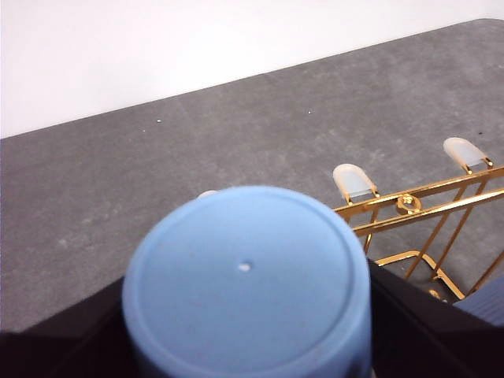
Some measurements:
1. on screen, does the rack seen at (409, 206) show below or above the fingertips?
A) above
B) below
A)
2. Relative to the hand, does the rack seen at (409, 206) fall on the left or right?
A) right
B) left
A)
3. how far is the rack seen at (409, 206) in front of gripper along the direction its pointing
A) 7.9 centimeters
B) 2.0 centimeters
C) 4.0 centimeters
C)
